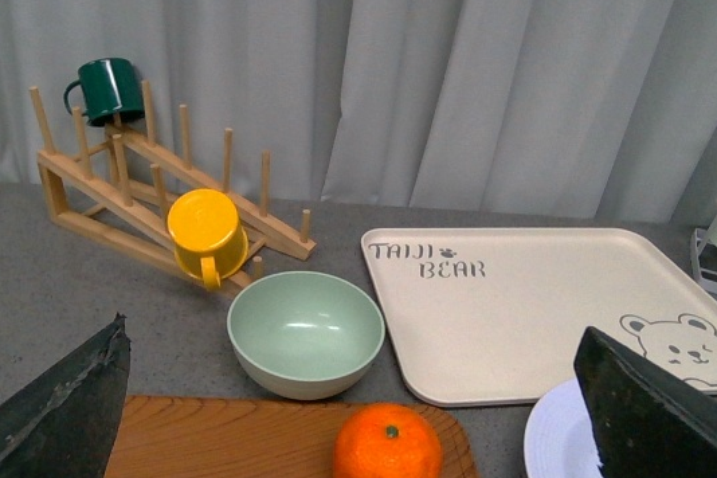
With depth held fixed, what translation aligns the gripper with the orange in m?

Right: 0.046 m, down: 0.215 m.

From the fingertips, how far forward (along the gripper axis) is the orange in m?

0.137 m.

